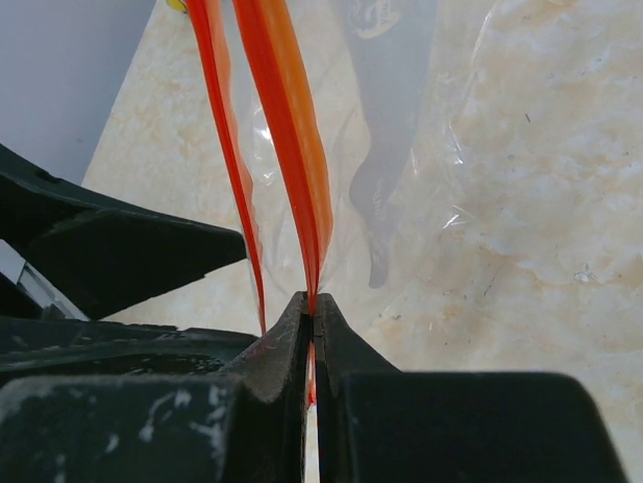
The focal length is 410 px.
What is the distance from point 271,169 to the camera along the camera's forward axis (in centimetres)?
41.6

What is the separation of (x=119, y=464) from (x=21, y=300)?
0.175m

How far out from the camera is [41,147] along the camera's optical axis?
0.614 metres

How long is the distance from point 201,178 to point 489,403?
0.475 meters

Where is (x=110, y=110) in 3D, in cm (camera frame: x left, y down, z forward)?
(34.0, -21.2, 66.0)

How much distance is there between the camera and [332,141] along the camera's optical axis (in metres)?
0.383

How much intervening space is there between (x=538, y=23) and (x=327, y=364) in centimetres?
33.0

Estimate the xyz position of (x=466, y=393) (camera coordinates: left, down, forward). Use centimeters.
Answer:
(-1.2, 1.2, 3.3)

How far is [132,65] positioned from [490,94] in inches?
21.16

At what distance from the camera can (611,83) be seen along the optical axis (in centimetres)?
26.8

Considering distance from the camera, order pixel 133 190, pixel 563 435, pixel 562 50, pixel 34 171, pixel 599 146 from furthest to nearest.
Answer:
pixel 133 190, pixel 562 50, pixel 599 146, pixel 34 171, pixel 563 435

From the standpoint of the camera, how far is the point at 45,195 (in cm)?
14.5

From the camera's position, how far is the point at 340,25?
40.8 centimetres

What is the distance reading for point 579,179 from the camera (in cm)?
26.6

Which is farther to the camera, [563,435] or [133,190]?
[133,190]

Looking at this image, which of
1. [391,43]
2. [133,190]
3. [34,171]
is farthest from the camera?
[133,190]

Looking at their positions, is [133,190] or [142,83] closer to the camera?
[133,190]

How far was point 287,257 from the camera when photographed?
383 mm

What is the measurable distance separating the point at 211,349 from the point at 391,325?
8.49 inches

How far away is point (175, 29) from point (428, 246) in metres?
0.490

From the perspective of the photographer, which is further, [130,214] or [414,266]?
[414,266]

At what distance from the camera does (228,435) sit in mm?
31

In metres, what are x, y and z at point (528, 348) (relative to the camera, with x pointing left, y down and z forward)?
(-0.135, 0.070, 0.261)
